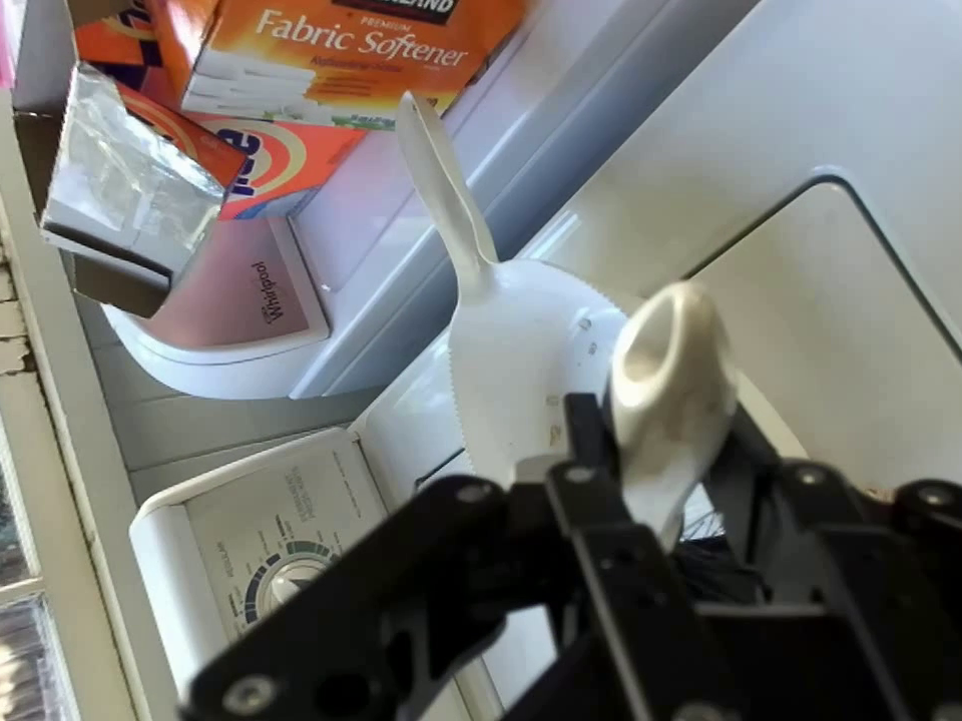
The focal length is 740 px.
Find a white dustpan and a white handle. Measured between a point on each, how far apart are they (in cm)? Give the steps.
White dustpan: pixel (534, 328), depth ≈ 47.0 cm
White handle: pixel (672, 392), depth ≈ 14.6 cm
Difference across the image ≈ 3.4 cm
Depth difference = 47.0 - 14.6 = 32.4 cm
Total distance = sqrt(difference across the image^2 + depth difference^2) = sqrt(3.4^2 + 32.4^2) = 32.6 cm
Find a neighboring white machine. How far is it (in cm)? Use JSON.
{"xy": [877, 176], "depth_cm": 33.3}
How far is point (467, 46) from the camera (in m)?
0.475
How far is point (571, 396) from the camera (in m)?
0.162
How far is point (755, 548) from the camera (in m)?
0.139
